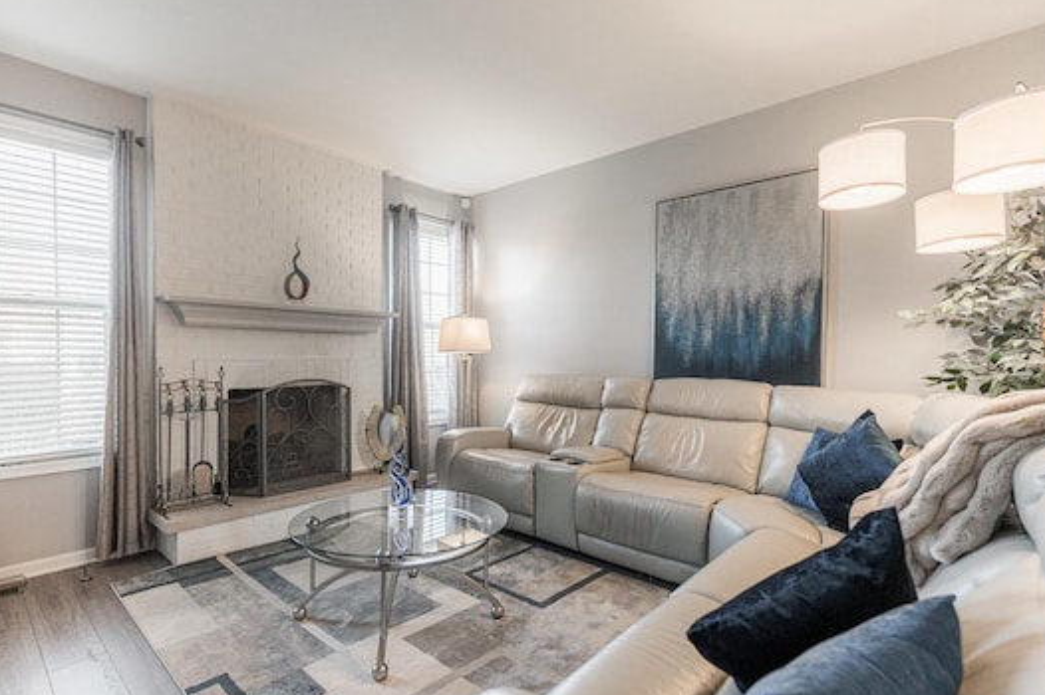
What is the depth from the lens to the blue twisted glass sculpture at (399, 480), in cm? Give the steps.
Opposite edges: (400, 446), (403, 506)
True size across the view ≈ 29.0 cm
Size in pixels = √((403 − 400)² + (506 − 446)²) = 60 px
Focal length ≈ 530 px
Distance = focal length × true size ÷ size in pixels = 530 × 29.0 ÷ 60 = 256.2 cm
